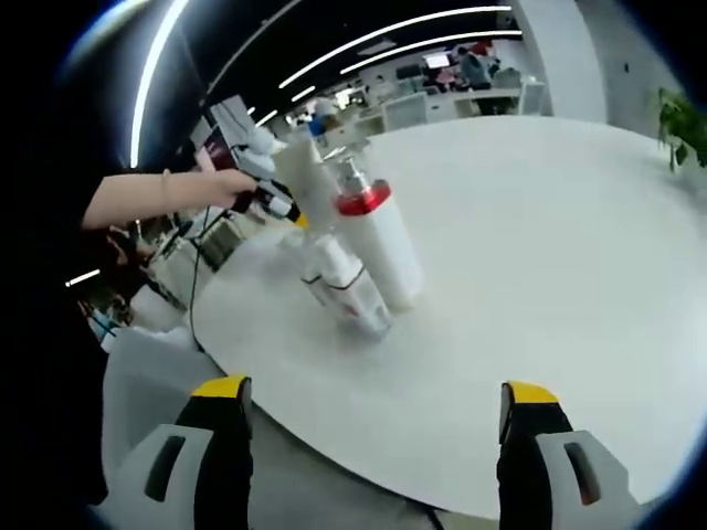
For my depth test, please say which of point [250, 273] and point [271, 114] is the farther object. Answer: Point [271, 114]
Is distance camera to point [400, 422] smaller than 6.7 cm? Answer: No
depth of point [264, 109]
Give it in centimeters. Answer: 376.4 cm
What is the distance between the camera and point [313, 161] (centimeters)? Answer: 16.0 cm
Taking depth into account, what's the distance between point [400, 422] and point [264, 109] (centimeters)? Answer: 561.9 cm
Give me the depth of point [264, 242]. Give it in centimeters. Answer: 55.8 cm
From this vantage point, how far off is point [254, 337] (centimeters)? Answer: 30.3 cm
